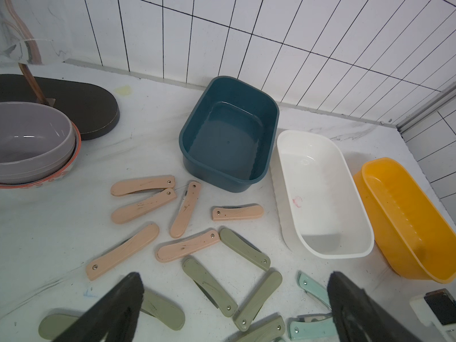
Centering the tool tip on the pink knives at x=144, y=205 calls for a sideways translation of 13.7 centimetres left.
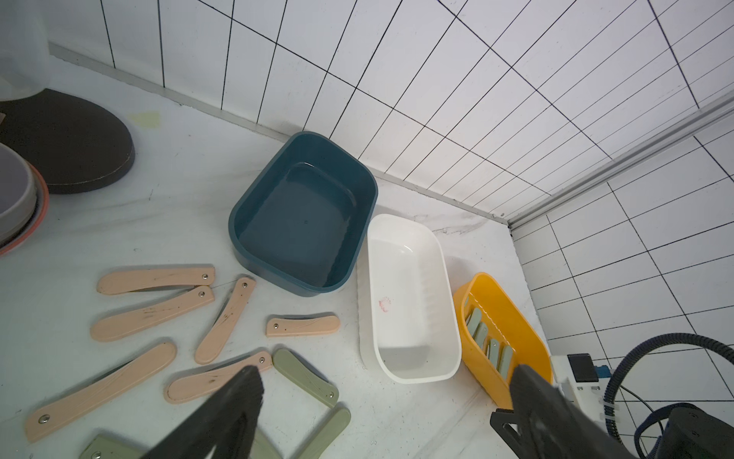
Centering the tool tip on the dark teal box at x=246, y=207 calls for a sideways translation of 17.0 centimetres left.
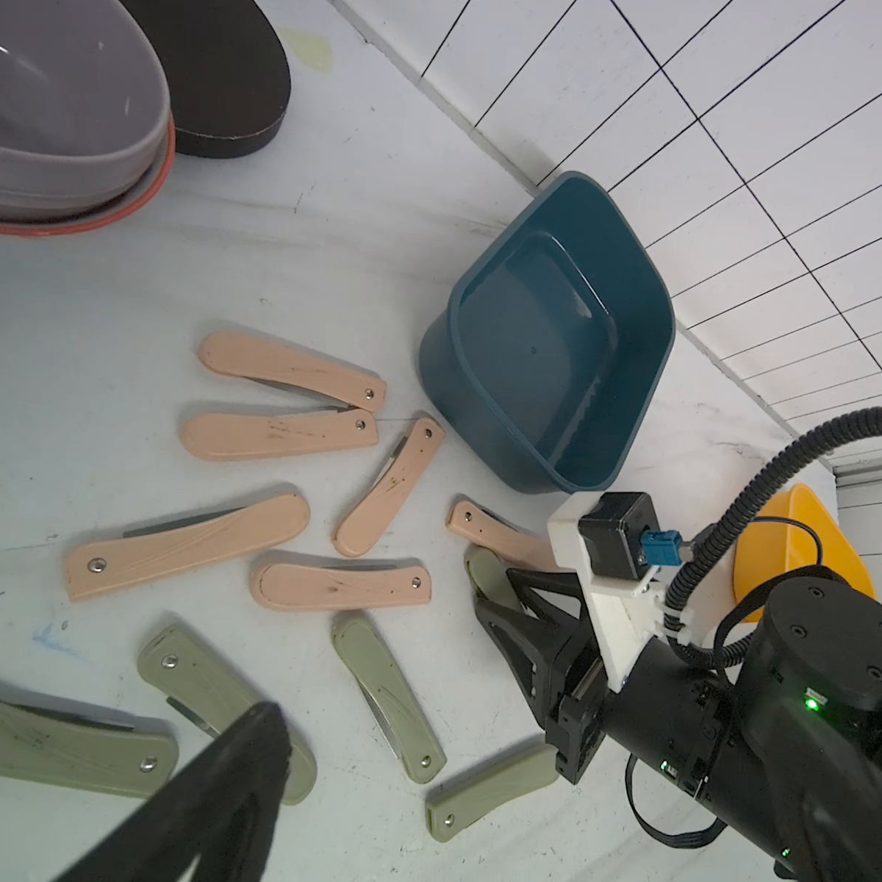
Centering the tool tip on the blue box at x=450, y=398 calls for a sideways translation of 4.0 centimetres left.
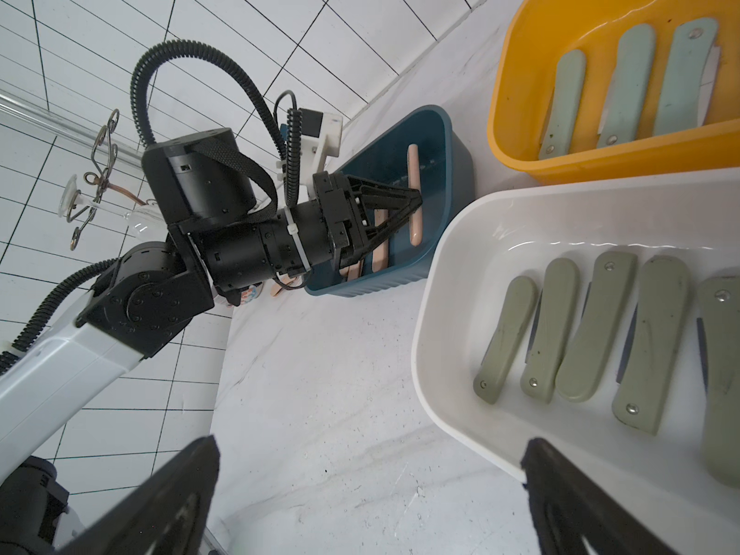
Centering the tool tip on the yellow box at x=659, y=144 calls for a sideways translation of 15.1 centimetres right.
